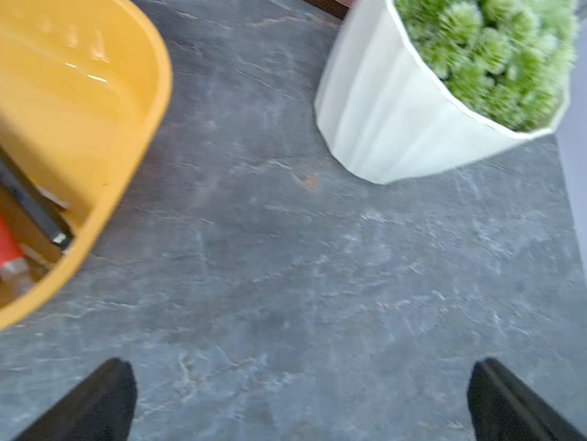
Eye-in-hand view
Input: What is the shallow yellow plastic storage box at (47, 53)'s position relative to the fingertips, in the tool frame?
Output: left 0.156 meters / up 0.056 meters / forward 0.165 meters
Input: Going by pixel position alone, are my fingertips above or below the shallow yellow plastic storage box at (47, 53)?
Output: below
